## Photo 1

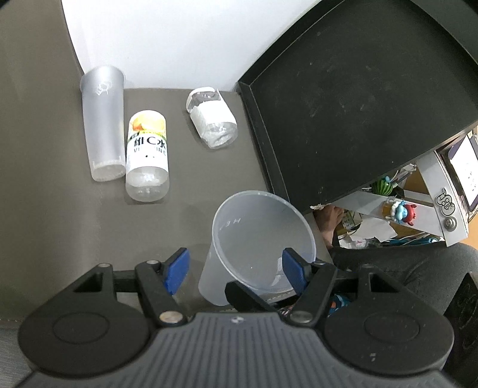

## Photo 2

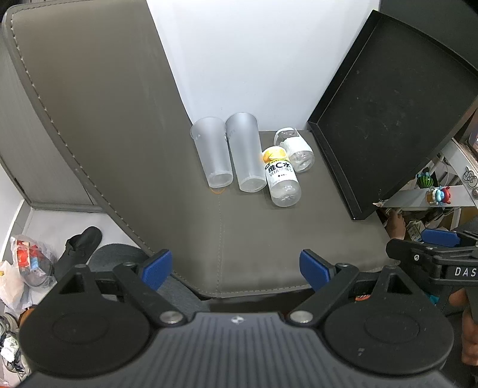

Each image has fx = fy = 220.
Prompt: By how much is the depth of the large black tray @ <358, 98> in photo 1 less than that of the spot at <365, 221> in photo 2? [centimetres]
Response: 13.0 centimetres

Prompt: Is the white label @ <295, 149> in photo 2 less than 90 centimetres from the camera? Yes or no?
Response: yes

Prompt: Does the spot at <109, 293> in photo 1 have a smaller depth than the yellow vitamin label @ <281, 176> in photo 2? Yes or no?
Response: yes

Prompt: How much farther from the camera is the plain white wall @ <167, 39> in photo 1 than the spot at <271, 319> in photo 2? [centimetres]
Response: 28.7 centimetres

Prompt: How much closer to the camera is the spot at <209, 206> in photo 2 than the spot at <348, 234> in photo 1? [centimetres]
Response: 46.5 centimetres

